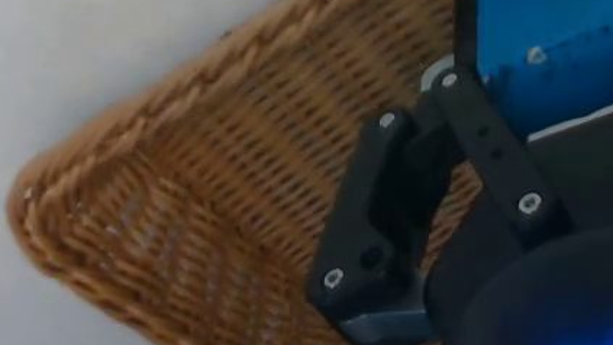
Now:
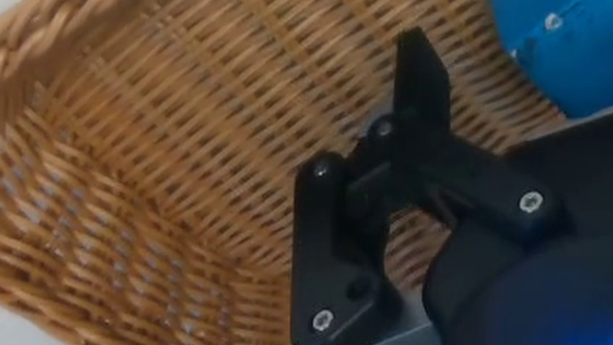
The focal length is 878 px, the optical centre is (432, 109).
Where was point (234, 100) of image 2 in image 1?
[313, 145]
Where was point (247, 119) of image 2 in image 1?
[323, 161]
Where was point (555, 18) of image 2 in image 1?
moved
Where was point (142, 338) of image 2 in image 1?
out of view
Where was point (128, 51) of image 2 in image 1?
[227, 104]
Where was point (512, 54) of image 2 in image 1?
moved
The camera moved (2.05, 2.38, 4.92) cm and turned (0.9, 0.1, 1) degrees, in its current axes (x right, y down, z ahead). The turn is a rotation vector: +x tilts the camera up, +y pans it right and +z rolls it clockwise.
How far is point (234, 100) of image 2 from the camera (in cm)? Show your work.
Match in image 1: (313, 145)
Lens distortion: small
With the camera's turn undone = (313, 145) rotated by (-0.9, -0.1, -1) degrees = (312, 161)
Parallax in x = 312 - 234 = 78 px
Pixels from centre = 312 - 432 = -120 px
Depth = (focal length × move right - pixels from centre × move ahead) / parallax = (878 × 2.05 - (-120) × 4.92) / 78 = (1799.9 - (-590.4)) / 78 = 2390.3 / 78 = 30.6 cm
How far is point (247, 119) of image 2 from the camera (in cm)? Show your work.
Match in image 1: (323, 161)
Lens distortion: small
With the camera's turn undone = (323, 161) rotated by (-0.9, -0.1, -1) degrees = (322, 177)
Parallax in x = 322 - 247 = 75 px
Pixels from centre = 322 - 432 = -110 px
Depth = (focal length × move right - pixels from centre × move ahead) / parallax = (878 × 2.05 - (-110) × 4.92) / 75 = (1799.9 - (-541.2)) / 75 = 2341.1 / 75 = 31.2 cm
